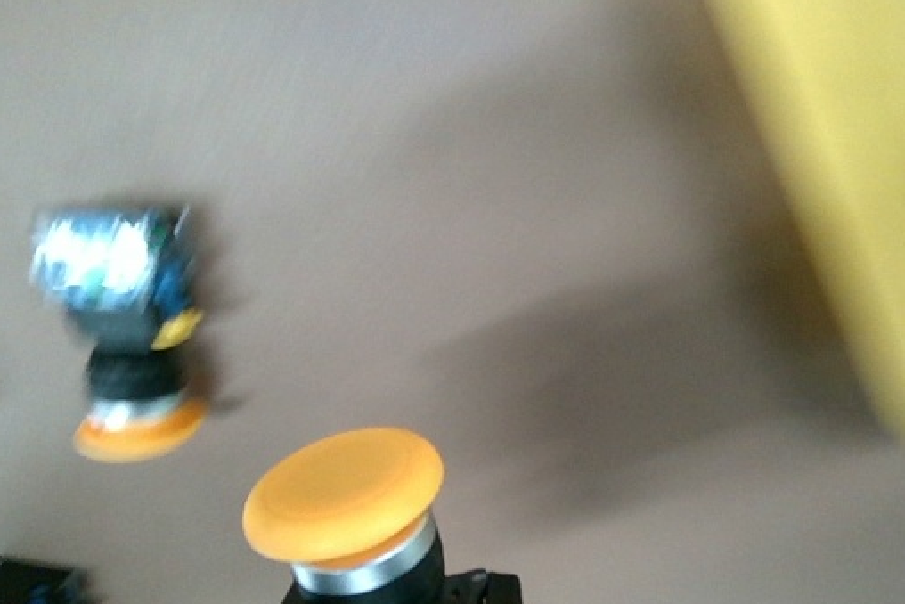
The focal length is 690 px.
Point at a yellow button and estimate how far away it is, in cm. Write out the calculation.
Location: (353, 489)
Endpoints: (244, 532), (441, 459)
Size in pixels = √((441 - 244)² + (532 - 459)²) = 210 px
Actual size ≈ 4.1 cm
Depth = focal length × actual size / size in pixels = 690 × 4.1 / 210 = 13.5 cm
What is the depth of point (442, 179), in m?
0.210
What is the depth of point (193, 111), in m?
0.209
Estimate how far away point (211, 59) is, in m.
0.203
